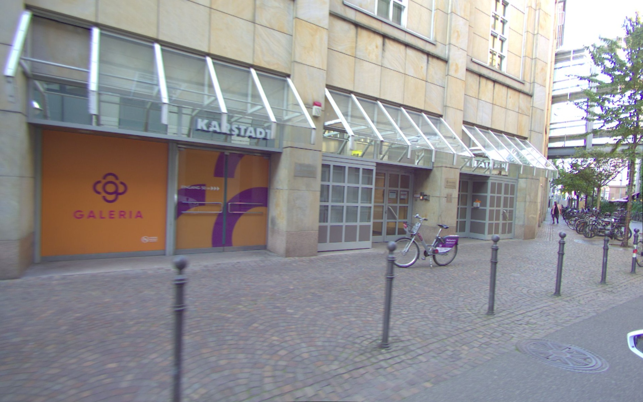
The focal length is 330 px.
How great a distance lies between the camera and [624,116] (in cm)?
1285

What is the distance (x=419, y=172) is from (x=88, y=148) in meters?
8.82

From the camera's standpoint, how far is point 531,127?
13.1 meters

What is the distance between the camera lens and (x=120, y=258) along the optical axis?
255 inches

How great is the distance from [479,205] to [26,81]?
508 inches

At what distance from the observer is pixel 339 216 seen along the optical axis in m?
8.70

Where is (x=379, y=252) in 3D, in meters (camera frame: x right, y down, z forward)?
(1.43, 1.20, 8.50)

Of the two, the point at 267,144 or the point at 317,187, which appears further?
the point at 317,187

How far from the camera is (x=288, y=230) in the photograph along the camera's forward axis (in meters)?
7.31

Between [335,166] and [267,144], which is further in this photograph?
[335,166]

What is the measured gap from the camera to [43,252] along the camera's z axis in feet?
19.2

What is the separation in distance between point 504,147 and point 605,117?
6.03 m

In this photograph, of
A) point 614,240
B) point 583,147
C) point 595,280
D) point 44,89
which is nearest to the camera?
point 44,89

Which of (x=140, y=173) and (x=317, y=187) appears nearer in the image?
(x=140, y=173)

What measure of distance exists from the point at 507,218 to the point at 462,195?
213 cm

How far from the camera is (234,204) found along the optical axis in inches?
304

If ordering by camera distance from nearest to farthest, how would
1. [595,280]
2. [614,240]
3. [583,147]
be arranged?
[595,280], [614,240], [583,147]

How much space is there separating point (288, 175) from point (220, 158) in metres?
1.61

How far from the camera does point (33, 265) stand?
5572 mm

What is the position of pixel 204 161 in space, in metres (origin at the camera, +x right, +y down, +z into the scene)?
(-2.63, -0.88, 7.28)

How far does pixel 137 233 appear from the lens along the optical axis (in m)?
6.64

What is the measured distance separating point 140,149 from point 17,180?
6.56 feet

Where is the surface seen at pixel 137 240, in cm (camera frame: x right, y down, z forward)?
(-375, 72, 665)
